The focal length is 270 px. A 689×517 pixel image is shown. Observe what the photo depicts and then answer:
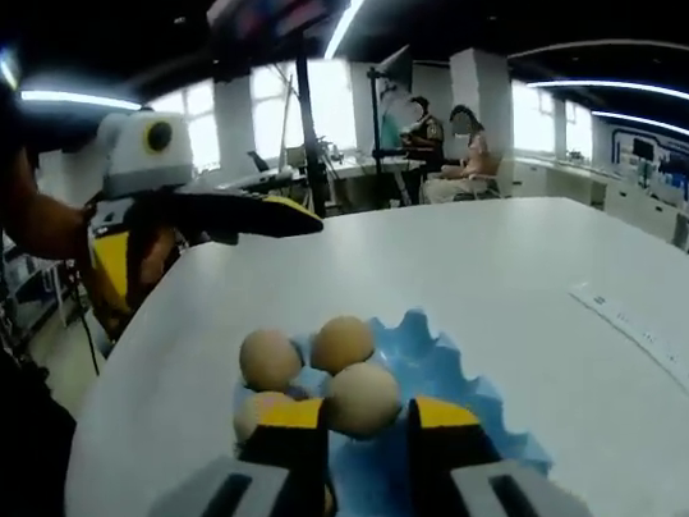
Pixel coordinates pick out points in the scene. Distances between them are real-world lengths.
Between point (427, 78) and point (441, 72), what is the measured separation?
341 millimetres

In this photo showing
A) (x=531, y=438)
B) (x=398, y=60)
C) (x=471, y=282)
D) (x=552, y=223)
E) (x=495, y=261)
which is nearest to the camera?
(x=531, y=438)

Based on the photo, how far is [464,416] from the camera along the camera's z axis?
76 millimetres

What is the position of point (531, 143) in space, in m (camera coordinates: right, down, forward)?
(3.610, -2.367, 4.025)

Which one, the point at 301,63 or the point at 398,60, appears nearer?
the point at 301,63

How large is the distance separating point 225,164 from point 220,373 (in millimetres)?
4480

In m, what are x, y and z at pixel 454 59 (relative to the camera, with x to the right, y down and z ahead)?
(1.672, -3.299, 3.215)

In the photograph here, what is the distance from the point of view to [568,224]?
44.7cm

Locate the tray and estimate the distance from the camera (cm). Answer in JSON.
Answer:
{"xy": [468, 394], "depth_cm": 12.5}

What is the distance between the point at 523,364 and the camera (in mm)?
164

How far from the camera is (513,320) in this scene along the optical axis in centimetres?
21.4

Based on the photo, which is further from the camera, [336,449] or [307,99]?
[307,99]

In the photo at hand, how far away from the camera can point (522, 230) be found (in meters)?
0.428

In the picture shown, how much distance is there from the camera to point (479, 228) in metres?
0.452

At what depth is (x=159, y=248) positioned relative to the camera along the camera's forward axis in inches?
6.54

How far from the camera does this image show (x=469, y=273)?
307 millimetres

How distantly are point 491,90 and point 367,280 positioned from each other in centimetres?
435.9

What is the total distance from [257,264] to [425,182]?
200.3 cm
